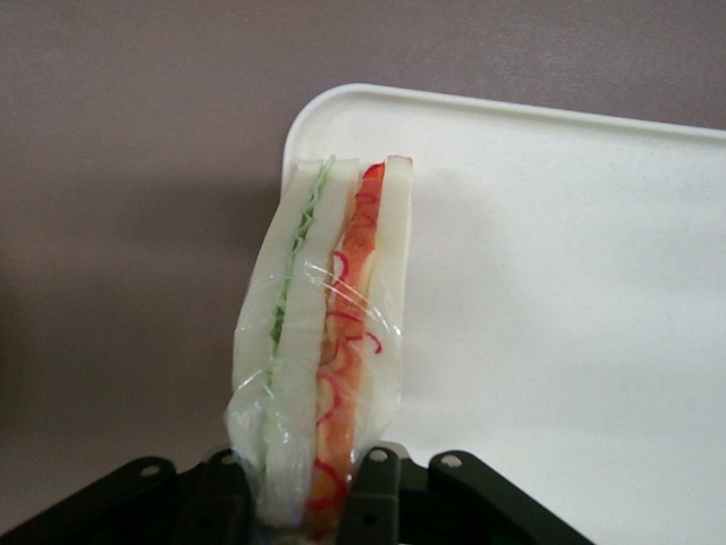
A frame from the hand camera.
1. camera to the sandwich at 329,341 distance pls
about 136 mm
2. depth from camera for the tray at 545,295
about 226 mm
3. Give me the range from the camera to the point at 606,43.
about 193 mm
4. Depth estimate for the point at 420,424, please.
about 253 mm
5. Is the point at 610,72 less than 500 mm out from the lens? Reply YES or NO.
YES
6. Depth comparison between the point at 67,412 and the point at 629,393: which is farther?
the point at 67,412
7. Quick one: depth of the point at 410,445?
about 257 mm
8. Estimate the distance between the camera and the point at 246,250.
about 234 mm
